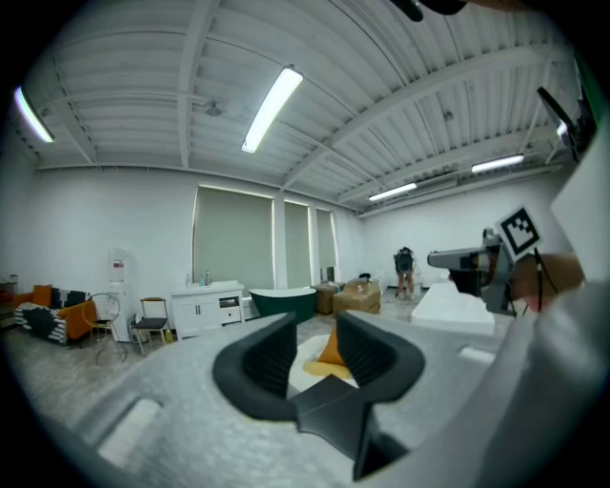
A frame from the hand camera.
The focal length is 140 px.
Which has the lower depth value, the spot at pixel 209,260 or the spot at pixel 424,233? I'd say the spot at pixel 209,260.
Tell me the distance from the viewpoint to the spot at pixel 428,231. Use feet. The spot at pixel 428,231 sits about 10.6 ft away.
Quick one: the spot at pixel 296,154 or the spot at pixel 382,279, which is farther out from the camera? The spot at pixel 382,279, I'd say.
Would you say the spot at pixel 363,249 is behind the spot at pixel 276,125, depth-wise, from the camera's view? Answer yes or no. yes
